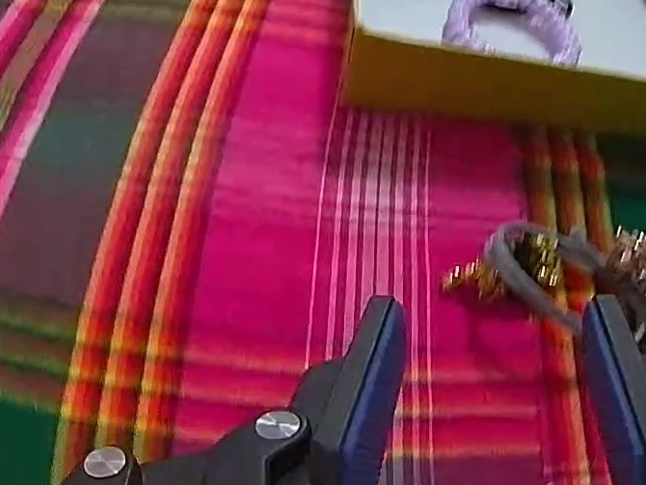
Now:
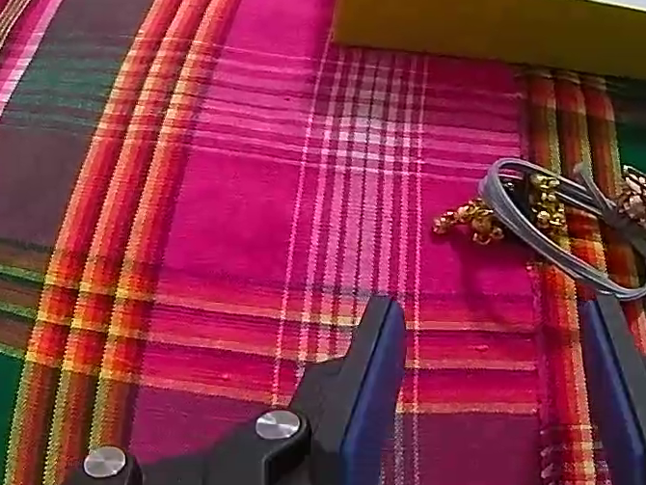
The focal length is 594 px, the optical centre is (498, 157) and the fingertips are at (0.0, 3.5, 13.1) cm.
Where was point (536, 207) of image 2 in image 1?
[536, 265]
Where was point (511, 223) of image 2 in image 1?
[513, 281]
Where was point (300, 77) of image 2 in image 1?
[311, 139]
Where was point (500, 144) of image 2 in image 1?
[500, 204]
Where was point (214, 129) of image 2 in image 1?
[231, 190]
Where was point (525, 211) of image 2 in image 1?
[527, 269]
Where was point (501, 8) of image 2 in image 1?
[500, 74]
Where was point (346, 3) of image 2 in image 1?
[353, 67]
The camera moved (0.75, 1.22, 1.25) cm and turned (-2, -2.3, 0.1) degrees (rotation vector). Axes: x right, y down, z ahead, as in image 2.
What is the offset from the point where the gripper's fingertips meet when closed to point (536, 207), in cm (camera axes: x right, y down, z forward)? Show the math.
In image 1: (536, 265)
Lens distortion: small
With the camera's turn undone = (536, 265) rotated by (2, 2.3, -0.1) degrees = (560, 244)
Disparity in y = 244 - 207 = 37 px
Pixels from centre = 244 - 157 = 87 px
Depth = (focal length × move down - pixels from centre × move ahead) / disparity = (594 × 1.22 - 87 × 1.25) / 37 = (724.68 - 108.75) / 37 = 615.93 / 37 = 16.6 cm
Right of the camera = (x - centre x) × depth / focal length = (536 - 498) × 16.6 / 594 = 1.1 cm
Down from the camera = (y - centre y) × depth / focal length = (207 - 157) × 16.6 / 594 = 1.4 cm
From the fingertips = (right, down, depth) - fingertips = (1.1, 1.4, 16.6) - (0.0, 3.5, 13.1) = (1.1, -2.1, 3.5) cm
Between the fingers? no
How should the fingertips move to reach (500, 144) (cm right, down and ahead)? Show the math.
In image 1: (500, 204)
Lens distortion: small
With the camera's turn undone = (500, 204) rotated by (2, 2.3, -0.1) degrees = (524, 183)
Disparity in y = 183 - 144 = 39 px
Pixels from centre = 183 - 157 = 26 px
Depth = (focal length × move down - pixels from centre × move ahead) / disparity = (594 × 1.22 - 26 × 1.25) / 39 = (724.68 - 32.5) / 39 = 692.18 / 39 = 17.7 cm
Right of the camera = (x - centre x) × depth / focal length = (500 - 498) × 17.7 / 594 = 0.1 cm
Down from the camera = (y - centre y) × depth / focal length = (144 - 157) × 17.7 / 594 = -0.4 cm
From the fingertips = (right, down, depth) - fingertips = (0.1, -0.4, 17.7) - (0.0, 3.5, 13.1) = (0.1, -3.9, 4.6) cm
Between the fingers? no
